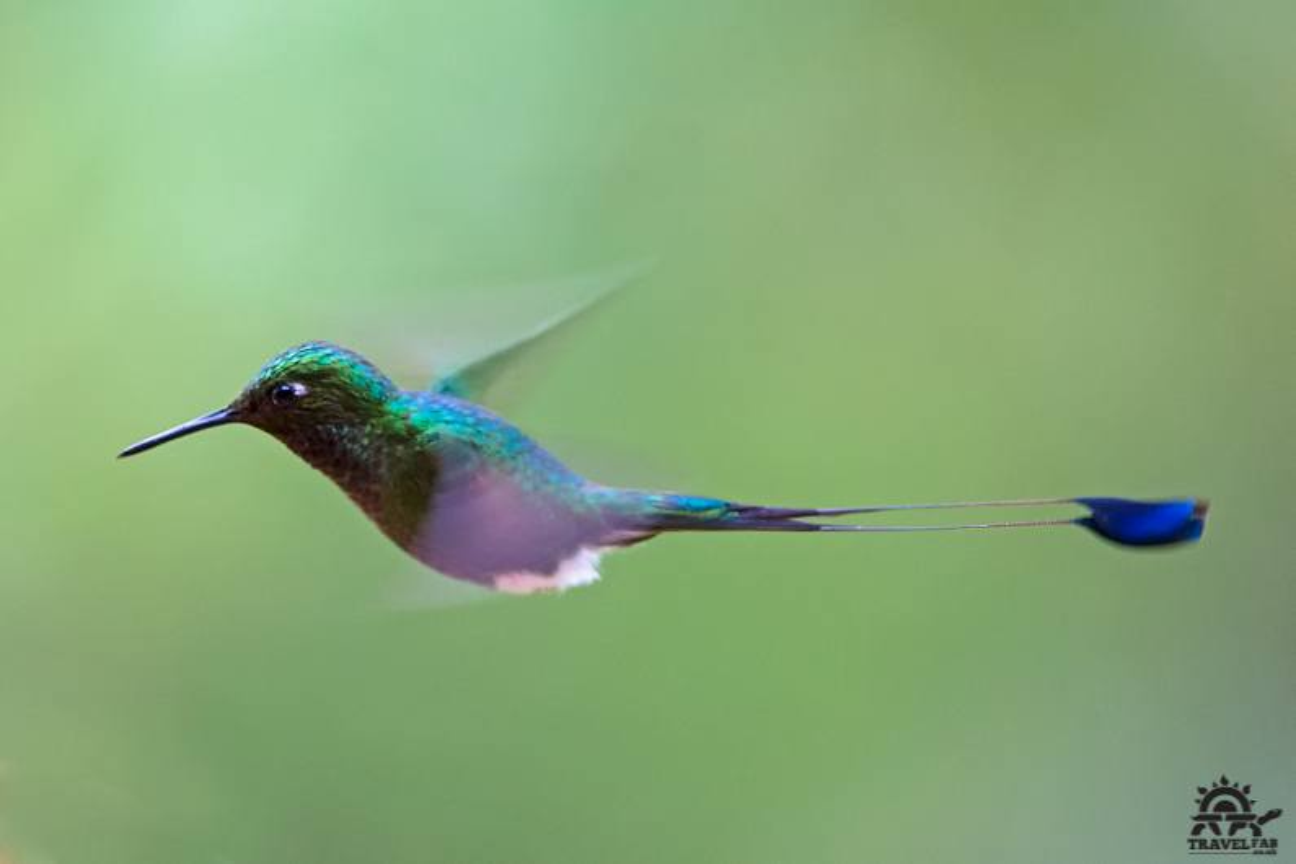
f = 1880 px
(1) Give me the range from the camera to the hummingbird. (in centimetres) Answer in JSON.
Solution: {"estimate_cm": 22}
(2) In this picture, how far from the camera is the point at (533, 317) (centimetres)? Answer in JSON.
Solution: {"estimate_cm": 23}
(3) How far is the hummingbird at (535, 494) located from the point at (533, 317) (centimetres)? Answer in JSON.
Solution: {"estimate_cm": 2}
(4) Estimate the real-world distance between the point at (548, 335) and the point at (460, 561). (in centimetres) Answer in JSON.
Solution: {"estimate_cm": 3}
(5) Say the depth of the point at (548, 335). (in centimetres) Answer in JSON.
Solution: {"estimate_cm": 23}
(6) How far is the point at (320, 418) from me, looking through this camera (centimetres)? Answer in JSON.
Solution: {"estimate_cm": 20}
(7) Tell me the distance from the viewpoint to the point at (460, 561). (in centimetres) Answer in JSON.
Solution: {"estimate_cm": 21}
